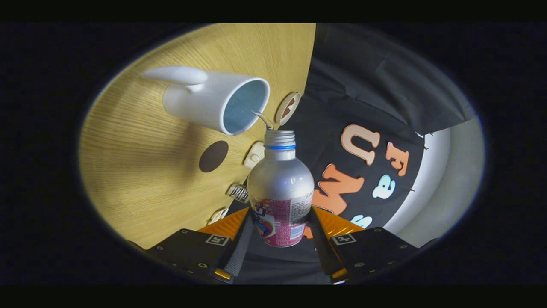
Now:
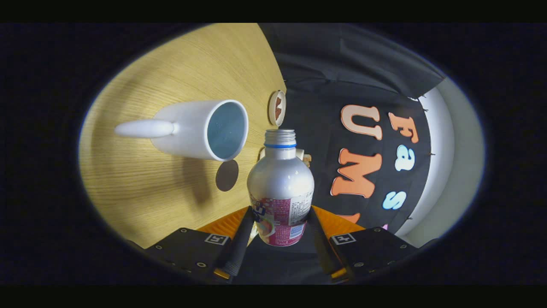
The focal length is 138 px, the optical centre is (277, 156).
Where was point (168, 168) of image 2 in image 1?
[162, 128]
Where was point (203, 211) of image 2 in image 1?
[177, 185]
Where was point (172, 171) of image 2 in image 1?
[163, 133]
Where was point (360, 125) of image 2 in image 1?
[356, 146]
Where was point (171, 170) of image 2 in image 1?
[163, 132]
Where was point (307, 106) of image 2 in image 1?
[313, 115]
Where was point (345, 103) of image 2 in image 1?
[351, 122]
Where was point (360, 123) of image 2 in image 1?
[357, 145]
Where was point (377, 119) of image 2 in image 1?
[374, 145]
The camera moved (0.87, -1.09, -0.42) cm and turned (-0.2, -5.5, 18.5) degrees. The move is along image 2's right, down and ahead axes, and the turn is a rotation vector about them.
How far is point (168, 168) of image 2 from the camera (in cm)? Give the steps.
In image 1: (162, 128)
Lens distortion: too large to triangulate
Estimated depth: about 13.8 cm
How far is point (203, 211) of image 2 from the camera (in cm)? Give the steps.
In image 1: (177, 185)
Lens distortion: too large to triangulate
Estimated depth: about 22.0 cm
